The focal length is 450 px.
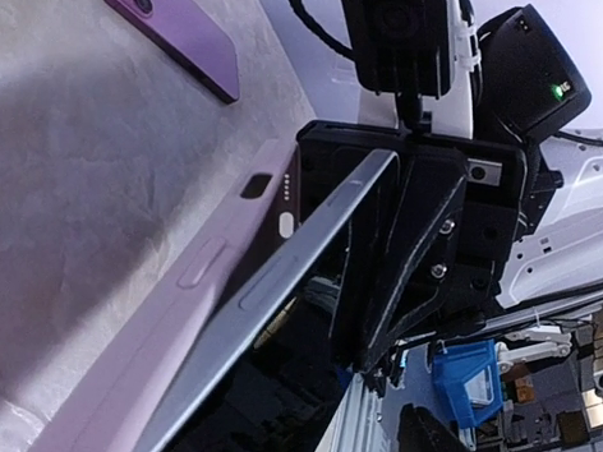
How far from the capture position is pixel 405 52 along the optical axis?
14.1 cm

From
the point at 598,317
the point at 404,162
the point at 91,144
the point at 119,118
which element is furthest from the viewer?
the point at 598,317

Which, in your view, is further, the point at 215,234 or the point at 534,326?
the point at 534,326

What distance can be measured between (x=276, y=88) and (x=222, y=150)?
16.7 cm

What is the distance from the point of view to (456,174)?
0.517 ft

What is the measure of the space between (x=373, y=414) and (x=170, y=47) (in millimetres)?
381

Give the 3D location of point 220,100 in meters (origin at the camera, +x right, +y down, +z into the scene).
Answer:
(-0.061, -0.095, 0.329)

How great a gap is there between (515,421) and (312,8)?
3.865 m

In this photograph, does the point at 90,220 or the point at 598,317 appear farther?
the point at 598,317

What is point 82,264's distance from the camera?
0.170 metres

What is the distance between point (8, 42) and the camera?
0.508 ft

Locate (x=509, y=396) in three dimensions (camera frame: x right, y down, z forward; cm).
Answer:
(183.4, 149.3, 349.5)

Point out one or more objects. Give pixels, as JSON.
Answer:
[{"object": "case", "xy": [113, 388]}]

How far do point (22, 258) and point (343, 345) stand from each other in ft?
0.384

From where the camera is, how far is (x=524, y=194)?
7.55 inches

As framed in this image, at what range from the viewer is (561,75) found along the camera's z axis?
191mm

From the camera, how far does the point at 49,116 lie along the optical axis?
6.73 inches

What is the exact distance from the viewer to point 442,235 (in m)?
0.164
